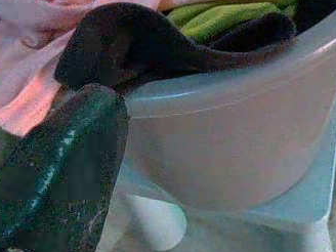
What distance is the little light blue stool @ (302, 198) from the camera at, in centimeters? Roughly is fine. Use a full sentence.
The depth of the little light blue stool @ (302, 198) is 44 centimeters.
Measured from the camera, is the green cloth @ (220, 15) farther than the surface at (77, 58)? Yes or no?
Yes
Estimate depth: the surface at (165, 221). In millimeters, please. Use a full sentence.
The z-distance from the camera to the surface at (165, 221) is 669 millimeters.
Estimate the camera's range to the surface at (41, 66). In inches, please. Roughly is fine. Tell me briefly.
The surface at (41, 66) sits 8 inches from the camera.
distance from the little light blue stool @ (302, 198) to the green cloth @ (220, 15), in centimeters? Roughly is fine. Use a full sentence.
The straight-line distance between the little light blue stool @ (302, 198) and the green cloth @ (220, 15) is 29 centimeters.
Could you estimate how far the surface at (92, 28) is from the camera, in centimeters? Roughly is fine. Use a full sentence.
The distance between the lens and the surface at (92, 28) is 17 centimeters.
